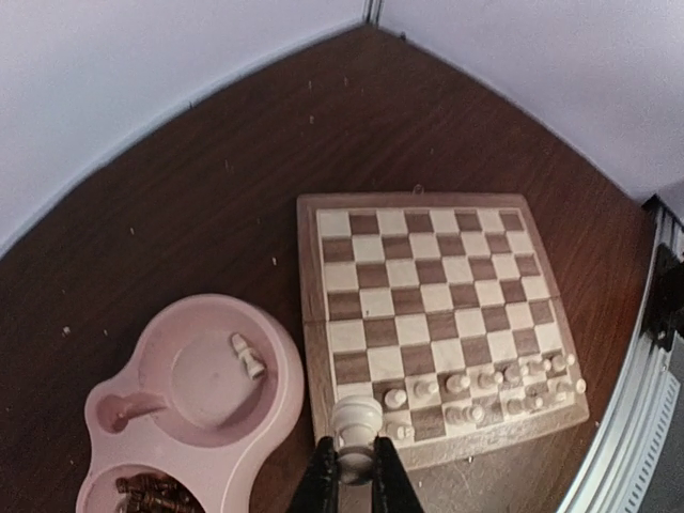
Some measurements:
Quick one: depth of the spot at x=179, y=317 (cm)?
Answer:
The spot at x=179, y=317 lies at roughly 29cm from the camera.
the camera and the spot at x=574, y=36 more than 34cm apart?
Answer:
yes
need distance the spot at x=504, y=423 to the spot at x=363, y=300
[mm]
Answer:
The distance separating the spot at x=504, y=423 and the spot at x=363, y=300 is roughly 182mm.
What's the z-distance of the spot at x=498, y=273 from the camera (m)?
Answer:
The z-distance from the camera to the spot at x=498, y=273 is 0.37m.
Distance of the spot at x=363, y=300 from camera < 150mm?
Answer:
no
